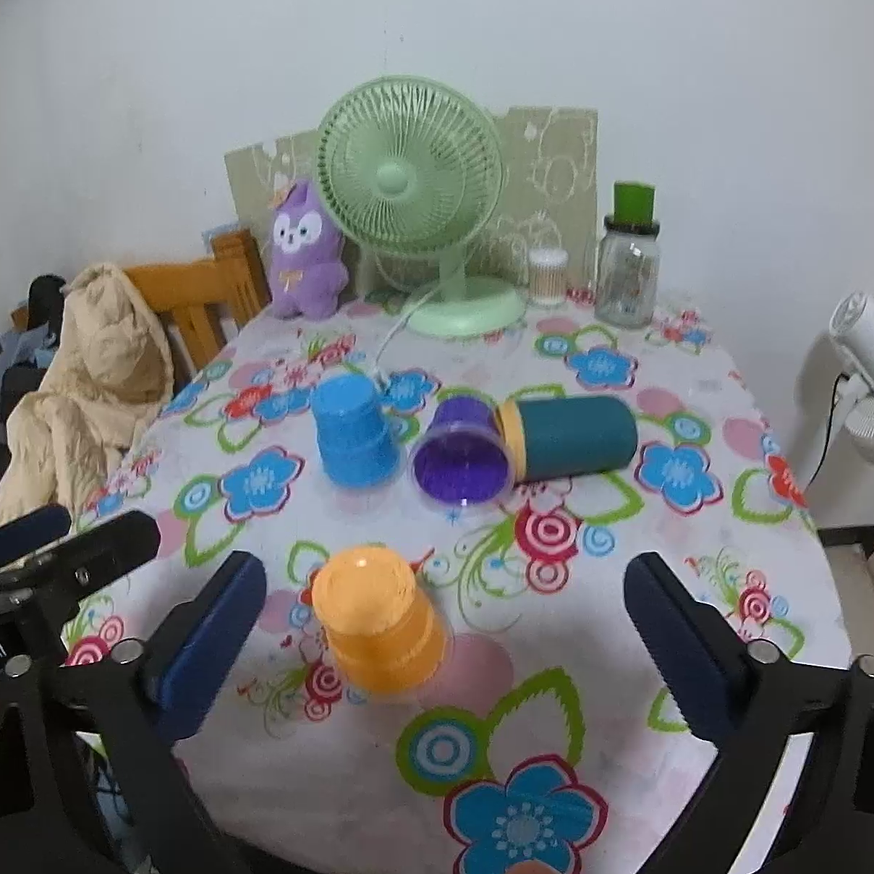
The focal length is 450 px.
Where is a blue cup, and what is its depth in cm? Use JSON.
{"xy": [357, 440], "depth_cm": 33.4}
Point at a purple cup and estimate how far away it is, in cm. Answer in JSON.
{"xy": [461, 466], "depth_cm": 36.3}
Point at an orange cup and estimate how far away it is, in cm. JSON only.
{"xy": [384, 629], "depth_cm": 18.8}
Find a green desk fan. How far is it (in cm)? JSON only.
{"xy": [409, 166], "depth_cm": 38.7}
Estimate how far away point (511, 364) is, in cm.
49.2
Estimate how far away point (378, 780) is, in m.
0.188
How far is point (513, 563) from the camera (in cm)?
29.7
